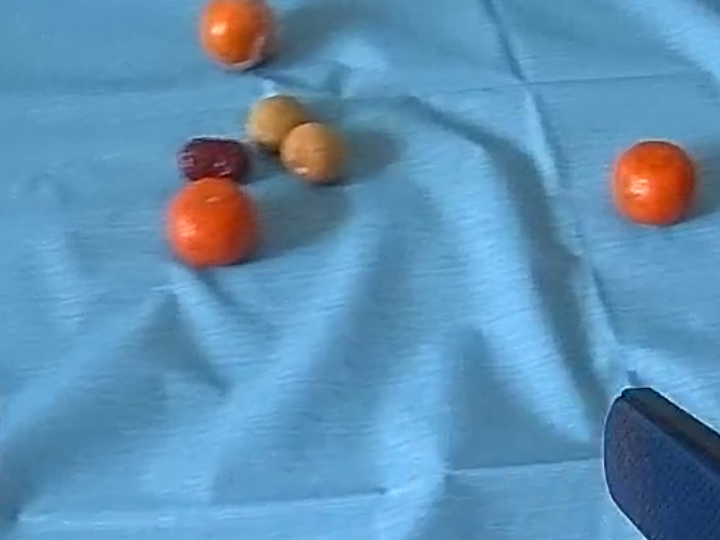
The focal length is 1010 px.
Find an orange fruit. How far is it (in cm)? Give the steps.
Pixel: (649, 181)
Edge pixels: (654, 140), (654, 225)
Size in the image = 225 - 140 = 85 px
Actual size ≈ 3.6 cm
Depth = focal length * actual size / size in the image = 1010 * 3.6 / 85 = 42.8 cm
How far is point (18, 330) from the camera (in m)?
0.394
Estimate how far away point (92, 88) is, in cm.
51.0
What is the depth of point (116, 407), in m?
0.362
